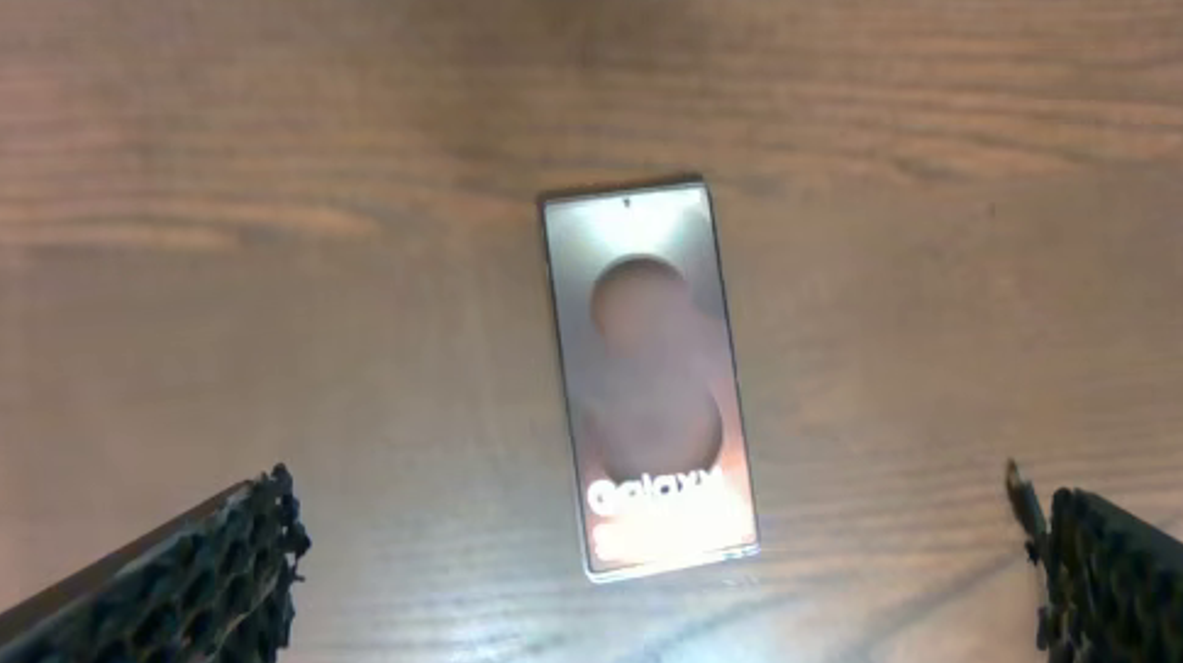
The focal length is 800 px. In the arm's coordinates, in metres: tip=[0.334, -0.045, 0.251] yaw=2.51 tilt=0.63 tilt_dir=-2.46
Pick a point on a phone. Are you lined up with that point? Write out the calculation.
Phone: pixel (647, 361)
Where the gripper would land if lowered straight down: (574, 415)
Gap right in the image ≈ 0.031 m
Gap up in the image ≈ 0.024 m
Image right, in the arm's axes = (cos(yaw), sin(yaw)) = (cos(2.51), sin(2.51)) = (-0.807, 0.590)
Image up, in the arm's axes = (-sin(yaw), cos(yaw)) = (-0.590, -0.807)
Move = gap right * image right + gap up * image up = 0.031 * (-0.807, 0.590) + 0.024 * (-0.590, -0.807) = (-0.039, -0.001) m
New position = tip + move = (0.334, -0.045) + (-0.039, -0.001) = (0.295, -0.046) m
Distance to move = sqrt((-0.039)^2 + (-0.001)^2) = 0.039 m
Lined up (within 0.02 m)? 0.039 >= 0.02, so no
